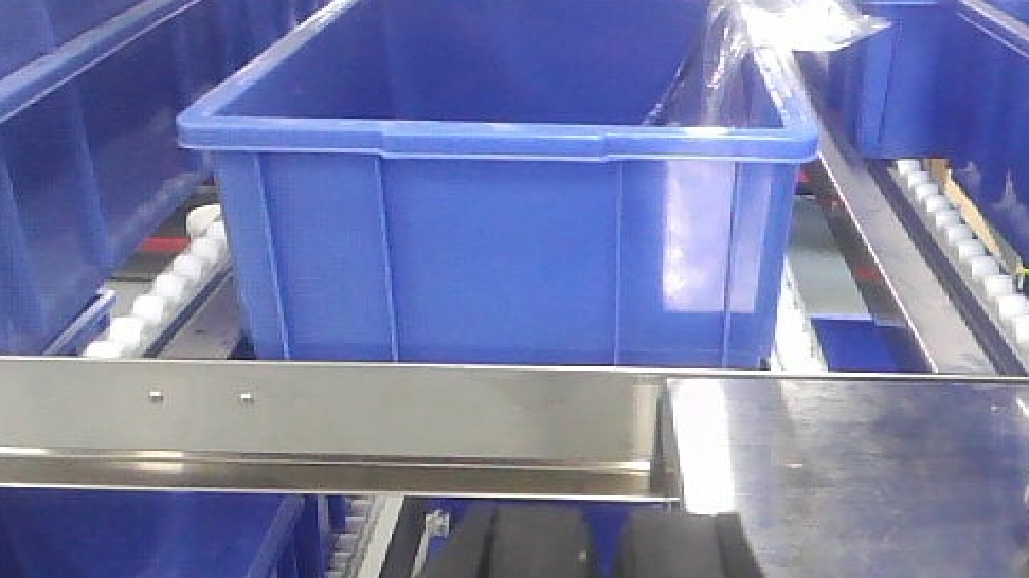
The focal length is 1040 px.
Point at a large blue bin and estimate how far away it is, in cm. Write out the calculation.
Position in the image: (475, 170)
Edge pixels: (215, 165), (795, 177)
Size in pixels = √((795 − 215)² + (177 − 165)²) = 580 px
Real size ≈ 32.3 cm
Depth = focal length × real size ÷ size in pixels = 1040 × 32.3 ÷ 580 = 57.9 cm
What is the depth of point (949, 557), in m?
0.425
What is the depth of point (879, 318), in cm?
76.3
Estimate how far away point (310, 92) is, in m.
0.754
